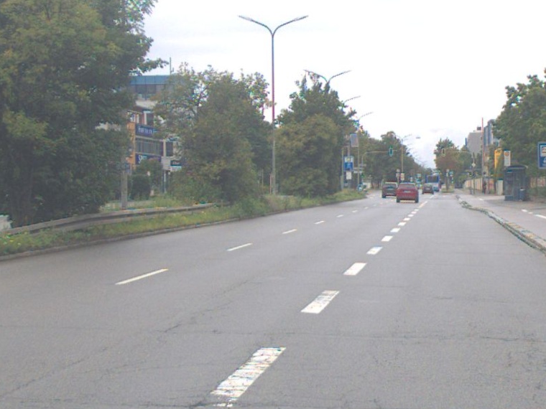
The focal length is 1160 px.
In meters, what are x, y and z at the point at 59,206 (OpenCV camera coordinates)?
(-5.07, 0.03, 28.48)

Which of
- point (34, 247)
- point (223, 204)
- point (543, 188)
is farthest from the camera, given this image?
point (543, 188)

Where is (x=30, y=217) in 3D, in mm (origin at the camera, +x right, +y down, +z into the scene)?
(-5210, 255, 25875)

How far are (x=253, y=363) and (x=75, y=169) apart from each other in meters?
18.5

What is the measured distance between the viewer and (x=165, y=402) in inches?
325

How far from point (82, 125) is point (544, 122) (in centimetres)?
4391

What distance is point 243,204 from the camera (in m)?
48.7

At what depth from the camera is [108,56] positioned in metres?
27.4

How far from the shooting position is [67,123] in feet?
89.7

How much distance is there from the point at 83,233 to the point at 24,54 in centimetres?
548

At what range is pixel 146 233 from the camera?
3232 centimetres

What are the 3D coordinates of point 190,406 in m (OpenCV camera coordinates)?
(-0.57, 1.34, 8.21)

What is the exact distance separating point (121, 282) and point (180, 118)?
102ft

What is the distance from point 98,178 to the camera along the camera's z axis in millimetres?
29109

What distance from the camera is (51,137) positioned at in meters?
27.2

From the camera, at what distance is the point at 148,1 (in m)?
27.5

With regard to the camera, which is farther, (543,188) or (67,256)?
(543,188)

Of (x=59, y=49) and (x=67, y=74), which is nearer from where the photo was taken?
(x=59, y=49)

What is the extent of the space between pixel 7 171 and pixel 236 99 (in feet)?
69.6

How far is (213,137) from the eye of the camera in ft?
151

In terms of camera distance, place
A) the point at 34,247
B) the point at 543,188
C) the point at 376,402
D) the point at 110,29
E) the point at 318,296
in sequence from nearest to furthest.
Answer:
1. the point at 376,402
2. the point at 318,296
3. the point at 34,247
4. the point at 110,29
5. the point at 543,188

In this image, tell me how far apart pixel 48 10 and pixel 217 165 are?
68.7ft

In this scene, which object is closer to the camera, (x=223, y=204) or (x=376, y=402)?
(x=376, y=402)
